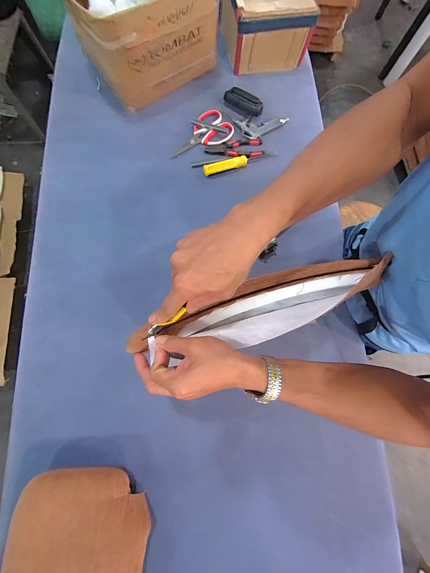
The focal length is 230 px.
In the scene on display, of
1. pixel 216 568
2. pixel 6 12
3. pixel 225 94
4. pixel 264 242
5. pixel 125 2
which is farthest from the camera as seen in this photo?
pixel 6 12

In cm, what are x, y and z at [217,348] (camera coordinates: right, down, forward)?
(0.3, 7.5, 28.1)

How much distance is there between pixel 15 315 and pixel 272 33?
60.12 inches

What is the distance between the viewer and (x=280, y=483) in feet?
1.52

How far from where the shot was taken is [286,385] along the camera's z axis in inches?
10.79

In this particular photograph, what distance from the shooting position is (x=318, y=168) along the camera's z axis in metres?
0.24

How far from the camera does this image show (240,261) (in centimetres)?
22.9

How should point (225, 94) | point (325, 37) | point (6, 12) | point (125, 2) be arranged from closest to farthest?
1. point (125, 2)
2. point (225, 94)
3. point (6, 12)
4. point (325, 37)

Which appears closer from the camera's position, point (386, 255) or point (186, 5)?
point (386, 255)

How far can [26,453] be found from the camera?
471 mm

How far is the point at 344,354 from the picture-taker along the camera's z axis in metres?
0.53

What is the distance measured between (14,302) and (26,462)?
1021 mm

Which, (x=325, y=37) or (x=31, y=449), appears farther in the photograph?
(x=325, y=37)

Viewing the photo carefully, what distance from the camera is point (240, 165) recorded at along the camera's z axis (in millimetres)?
612

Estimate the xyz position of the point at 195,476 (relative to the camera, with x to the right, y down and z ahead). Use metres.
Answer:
(-0.038, 0.369, 0.454)

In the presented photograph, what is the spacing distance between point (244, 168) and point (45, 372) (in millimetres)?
674

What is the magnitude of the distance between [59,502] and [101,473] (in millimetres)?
69

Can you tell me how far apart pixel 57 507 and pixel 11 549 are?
75 millimetres

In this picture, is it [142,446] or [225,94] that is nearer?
[142,446]

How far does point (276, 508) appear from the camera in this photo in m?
0.46

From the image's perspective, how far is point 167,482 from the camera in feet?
1.47

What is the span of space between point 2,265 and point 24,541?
4.104 feet

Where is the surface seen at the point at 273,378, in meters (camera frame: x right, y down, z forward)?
(0.068, 0.108, 0.273)
